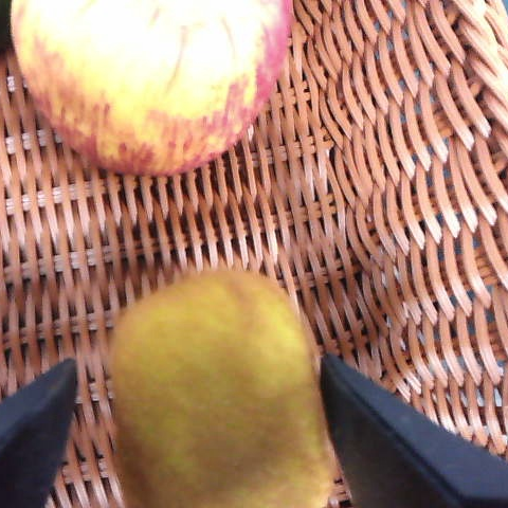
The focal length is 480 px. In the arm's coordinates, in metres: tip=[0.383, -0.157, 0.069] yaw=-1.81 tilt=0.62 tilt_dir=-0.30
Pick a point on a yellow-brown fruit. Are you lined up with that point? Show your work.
Yellow-brown fruit: pixel (218, 392)
Spot straight below the gripper: (204, 370)
Gap right in the image: about 0.002 m
Gap up in the image: about -0.006 m
Image right, in the arm's axes = (cos(yaw), sin(yaw)) = (cos(-1.81), sin(-1.81)) = (-0.237, -0.972)
Image up, in the arm's axes = (-sin(yaw), cos(yaw)) = (0.972, -0.237)
Move = gap right * image right + gap up * image up = 0.002 * (-0.237, -0.972) + (-0.006) * (0.972, -0.237) = (-0.006, -0.001) m
New position = tip + move = (0.383, -0.157) + (-0.006, -0.001) = (0.377, -0.158) m
Distance to move = sqrt((-0.006)^2 + (-0.001)^2) = 0.006 m
Lined up (within 0.02 m)? 0.006 < 0.02, so yes
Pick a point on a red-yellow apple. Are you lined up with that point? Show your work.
Red-yellow apple: pixel (150, 75)
Spot straight below the gripper: (204, 370)
Gap right in the image: about -0.013 m
Gap up in the image: about 0.061 m
Image right, in the arm's axes = (cos(yaw), sin(yaw)) = (cos(-1.81), sin(-1.81)) = (-0.237, -0.972)
Image up, in the arm's axes = (-sin(yaw), cos(yaw)) = (0.972, -0.237)
Move = gap right * image right + gap up * image up = -0.013 * (-0.237, -0.972) + 0.061 * (0.972, -0.237) = (0.062, -0.002) m
New position = tip + move = (0.383, -0.157) + (0.062, -0.002) = (0.445, -0.159) m
Distance to move = sqrt(0.062^2 + (-0.002)^2) = 0.062 m
Lined up (within 0.02 m)? 0.062 >= 0.02, so no
